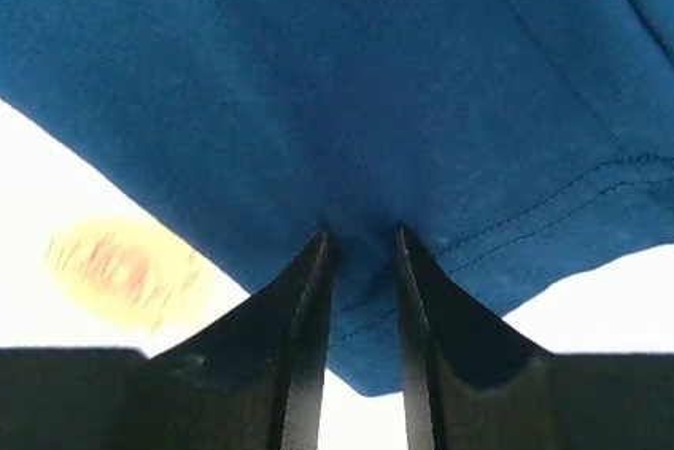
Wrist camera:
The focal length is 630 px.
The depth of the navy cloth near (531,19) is 121 millimetres.
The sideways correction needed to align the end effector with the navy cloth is 33 millimetres right.
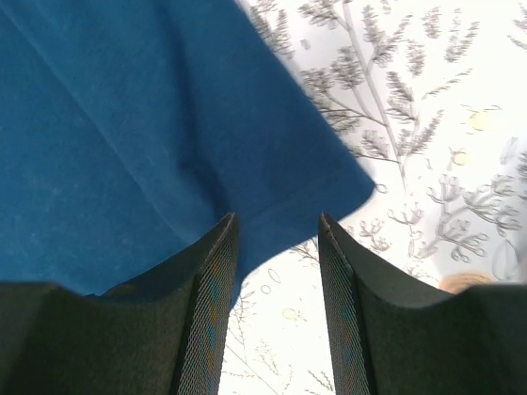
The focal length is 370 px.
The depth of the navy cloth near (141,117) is 175 millimetres.
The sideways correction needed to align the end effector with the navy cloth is 65 millimetres left.
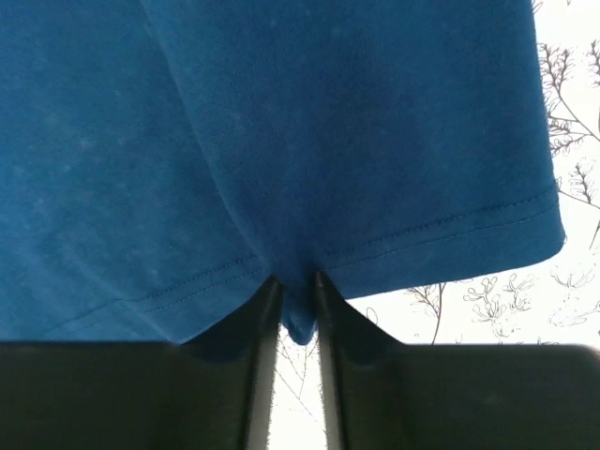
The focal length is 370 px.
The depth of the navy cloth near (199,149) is 125 millimetres.
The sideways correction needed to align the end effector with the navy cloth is 33 millimetres left.
